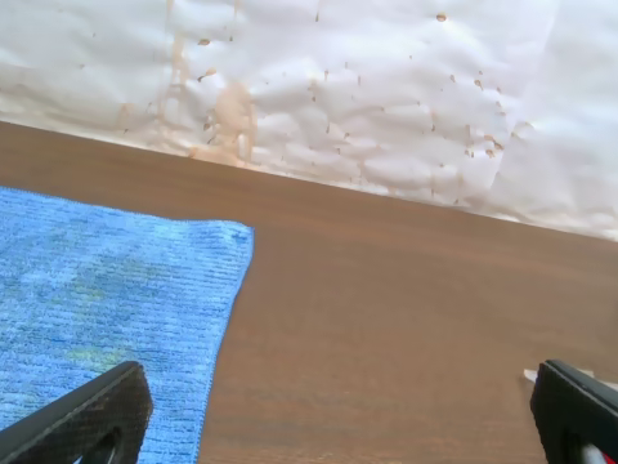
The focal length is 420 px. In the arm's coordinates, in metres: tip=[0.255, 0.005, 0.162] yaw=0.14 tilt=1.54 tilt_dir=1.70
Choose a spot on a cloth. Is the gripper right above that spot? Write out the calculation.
Cloth: pixel (58, 324)
Spot straight below the gripper: below the image
Offset right in the image ≈ -0.176 m
Offset up in the image ≈ 0.152 m
Image right, in the arm's axes = (cos(yaw), sin(yaw)) = (cos(0.14), sin(0.14)) = (0.990, 0.140)
Image up, in the arm's axes = (-sin(yaw), cos(yaw)) = (-0.140, 0.990)
Move = offset right × image right + offset up × image up = -0.176 × (0.990, 0.140) + 0.152 × (-0.140, 0.990) = (-0.196, 0.126) m
Target = tip + move = (0.255, 0.005) + (-0.196, 0.126) = (0.059, 0.131) m
Distance to move = √((-0.196)² + 0.126²) = 0.233 m
Lined up (within 0.02 m)? 0.233 ≥ 0.02, so no
